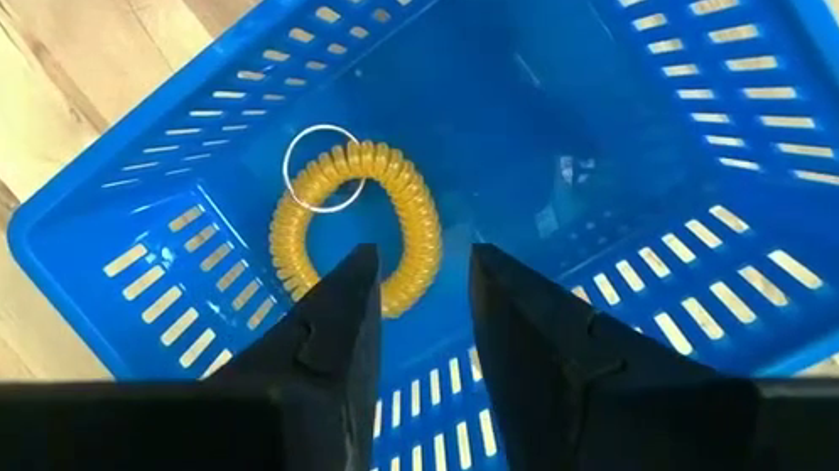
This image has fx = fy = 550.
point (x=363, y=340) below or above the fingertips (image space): Below.
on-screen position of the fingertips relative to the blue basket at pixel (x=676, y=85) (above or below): Below.
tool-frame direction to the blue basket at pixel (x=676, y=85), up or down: Up.
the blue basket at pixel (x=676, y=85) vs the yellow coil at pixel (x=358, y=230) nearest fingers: The yellow coil.
